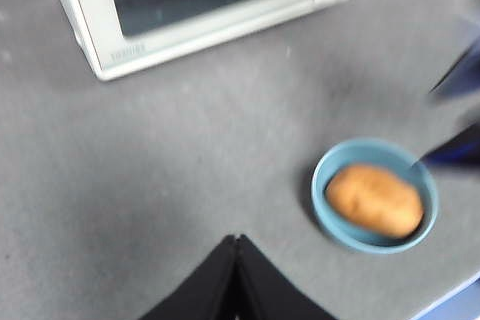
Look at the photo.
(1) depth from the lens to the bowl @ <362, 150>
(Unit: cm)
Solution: Maybe 48.2 centimetres.
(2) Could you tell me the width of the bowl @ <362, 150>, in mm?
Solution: Somewhere near 121 millimetres.
